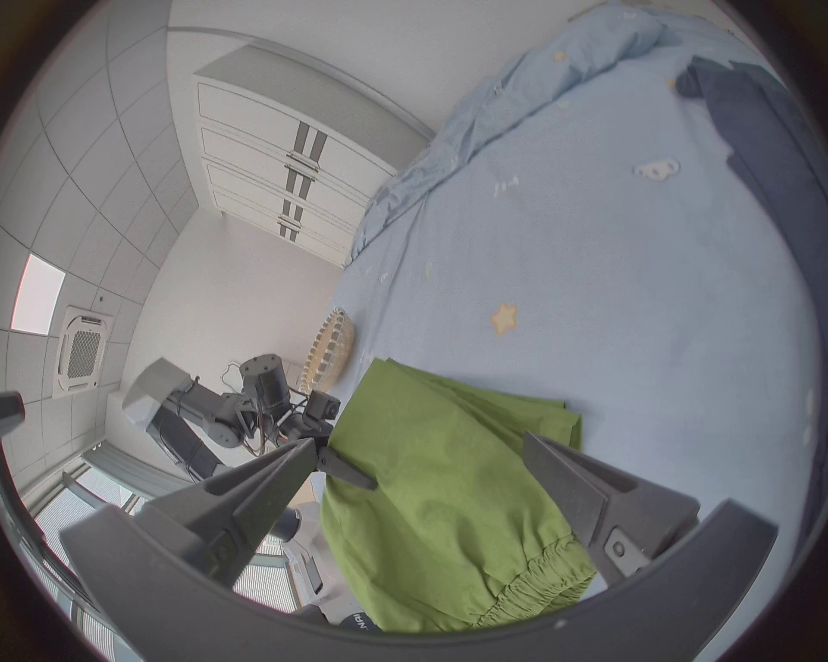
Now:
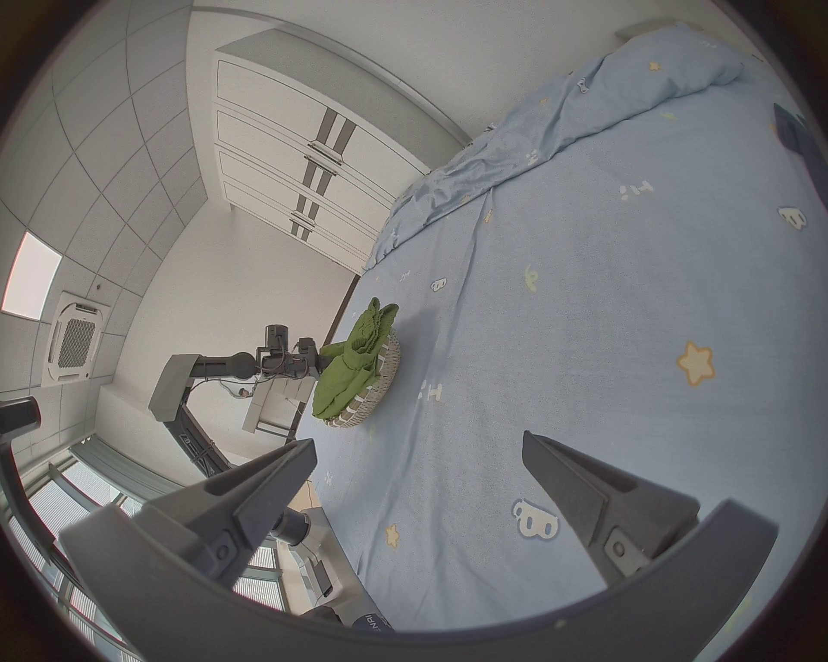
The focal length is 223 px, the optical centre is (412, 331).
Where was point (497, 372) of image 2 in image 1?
[399, 337]
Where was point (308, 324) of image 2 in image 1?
[301, 317]
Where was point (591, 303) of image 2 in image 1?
[452, 282]
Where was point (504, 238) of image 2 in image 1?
[423, 237]
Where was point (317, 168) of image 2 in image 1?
[297, 175]
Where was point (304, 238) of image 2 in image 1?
[292, 239]
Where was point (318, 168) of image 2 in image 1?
[298, 175]
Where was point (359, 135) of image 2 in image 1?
[331, 144]
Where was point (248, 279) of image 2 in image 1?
[242, 280]
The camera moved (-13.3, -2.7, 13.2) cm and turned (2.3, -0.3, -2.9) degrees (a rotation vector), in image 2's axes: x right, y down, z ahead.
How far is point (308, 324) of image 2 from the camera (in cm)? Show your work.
In image 1: (301, 317)
Lens distortion: small
With the camera's turn undone = (301, 317) rotated by (-2.3, 0.3, 2.9) degrees = (303, 320)
Parallax in x = 303 - 308 = -5 px, too small to triangulate
Depth by eye ~ 302.7 cm
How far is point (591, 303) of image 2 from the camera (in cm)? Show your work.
In image 1: (452, 282)
Lens distortion: too large to triangulate
Depth by eye ~ 20.6 cm
